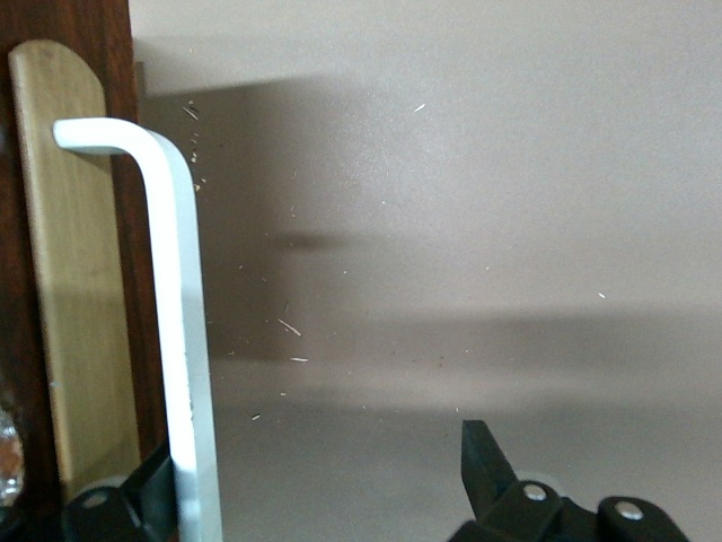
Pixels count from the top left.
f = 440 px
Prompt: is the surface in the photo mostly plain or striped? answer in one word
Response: plain

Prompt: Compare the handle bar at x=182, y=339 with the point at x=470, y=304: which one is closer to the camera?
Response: handle bar at x=182, y=339

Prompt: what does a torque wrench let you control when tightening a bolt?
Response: how much turning force is applied

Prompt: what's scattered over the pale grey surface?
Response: it's dotted with little light-coloured flecks and splinters, plus a few dark specks.

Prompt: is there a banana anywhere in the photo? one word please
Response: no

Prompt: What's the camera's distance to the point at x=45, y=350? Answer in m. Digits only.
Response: 0.121

